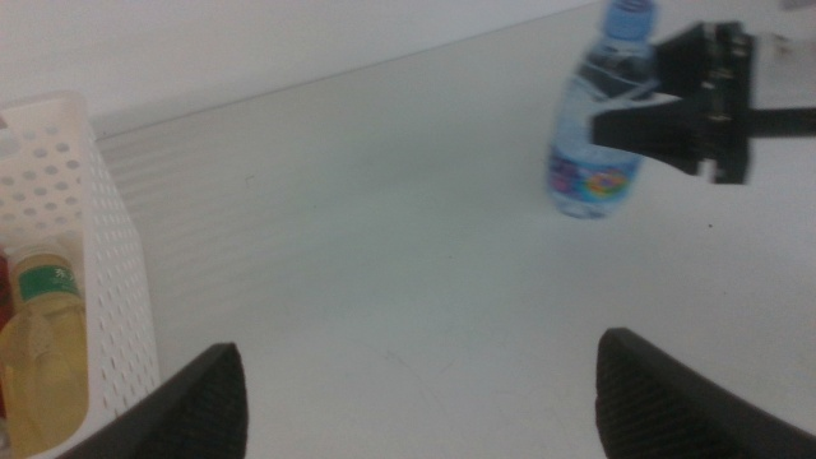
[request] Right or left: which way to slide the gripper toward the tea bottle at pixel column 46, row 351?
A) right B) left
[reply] B
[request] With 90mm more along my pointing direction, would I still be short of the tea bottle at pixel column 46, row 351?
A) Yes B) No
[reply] A
